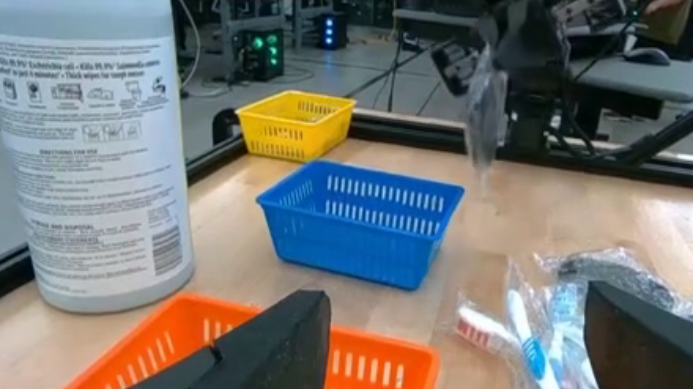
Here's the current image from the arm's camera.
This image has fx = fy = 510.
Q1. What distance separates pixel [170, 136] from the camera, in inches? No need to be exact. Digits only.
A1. 14

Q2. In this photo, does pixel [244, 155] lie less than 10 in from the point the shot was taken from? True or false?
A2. False

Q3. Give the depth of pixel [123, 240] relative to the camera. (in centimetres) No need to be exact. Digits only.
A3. 36

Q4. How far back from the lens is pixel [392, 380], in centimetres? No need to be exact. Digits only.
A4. 27

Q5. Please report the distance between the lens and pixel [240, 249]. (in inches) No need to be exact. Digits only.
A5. 18

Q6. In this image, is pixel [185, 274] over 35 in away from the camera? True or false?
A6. False

